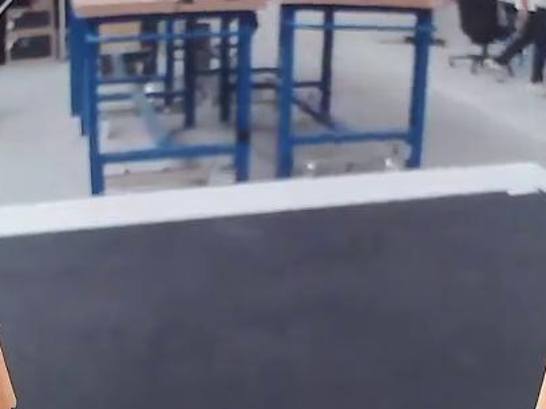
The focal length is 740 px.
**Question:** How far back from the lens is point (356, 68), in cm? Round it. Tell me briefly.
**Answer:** Along the camera's viewing axis, point (356, 68) is 615 cm out.

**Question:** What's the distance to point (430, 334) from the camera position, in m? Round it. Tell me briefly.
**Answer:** From the viewpoint of this photo, point (430, 334) is 0.74 m away.

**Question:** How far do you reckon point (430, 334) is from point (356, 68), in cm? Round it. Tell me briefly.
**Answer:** Point (356, 68) lies at a distance from point (430, 334) of about 558 cm.

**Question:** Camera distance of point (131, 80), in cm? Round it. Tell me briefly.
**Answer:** Seen from the camera, point (131, 80) lies at a depth of 478 cm.

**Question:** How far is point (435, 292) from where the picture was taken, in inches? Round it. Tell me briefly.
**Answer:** The range from the camera to point (435, 292) is 33 in.

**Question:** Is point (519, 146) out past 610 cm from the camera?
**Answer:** no

